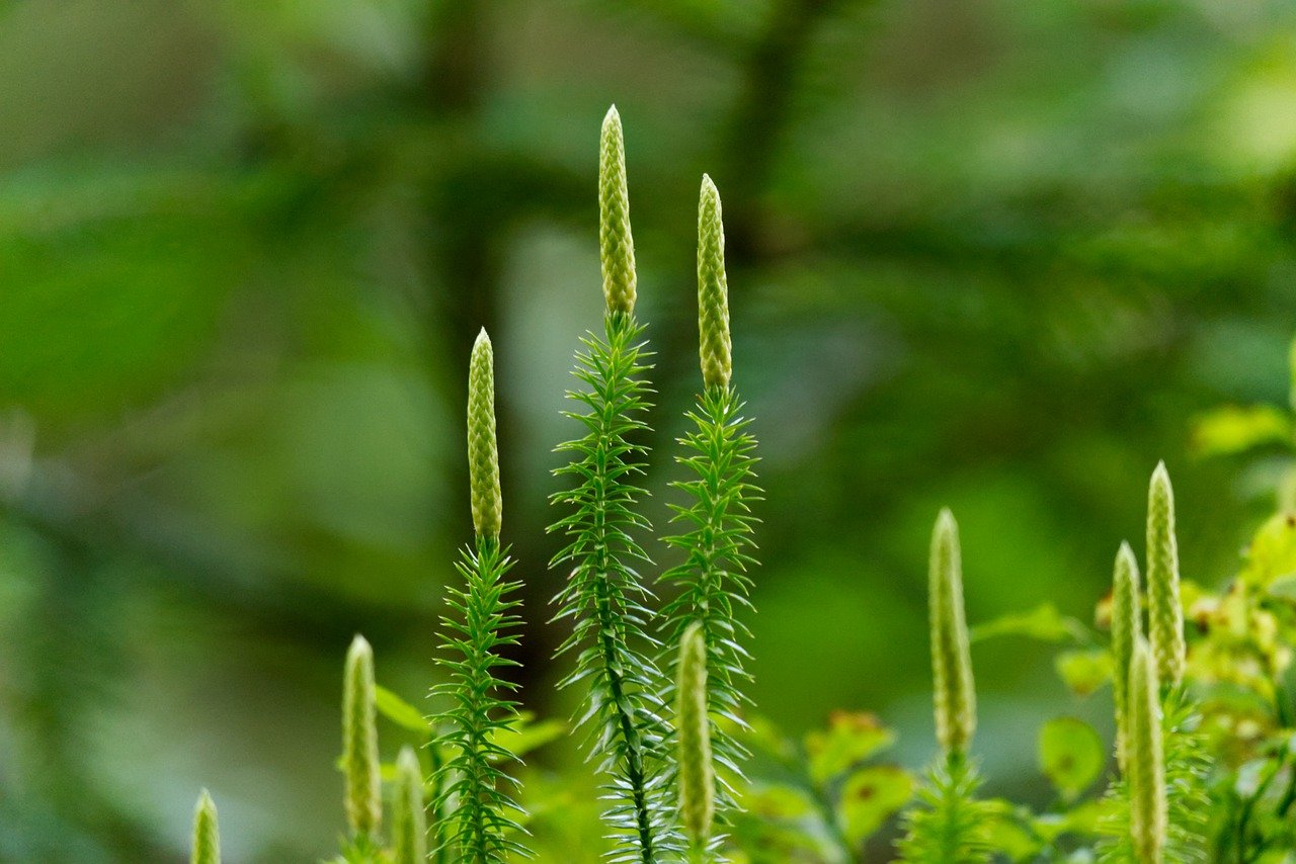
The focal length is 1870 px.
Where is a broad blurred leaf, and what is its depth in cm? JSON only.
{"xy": [1033, 626], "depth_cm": 27.3}
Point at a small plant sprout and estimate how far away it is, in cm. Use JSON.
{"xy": [718, 508], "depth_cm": 21.9}
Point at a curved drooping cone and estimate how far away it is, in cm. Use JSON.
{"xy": [950, 641], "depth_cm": 20.7}
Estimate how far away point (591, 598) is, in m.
0.22
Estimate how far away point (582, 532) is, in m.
0.22
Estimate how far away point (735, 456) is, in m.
0.22
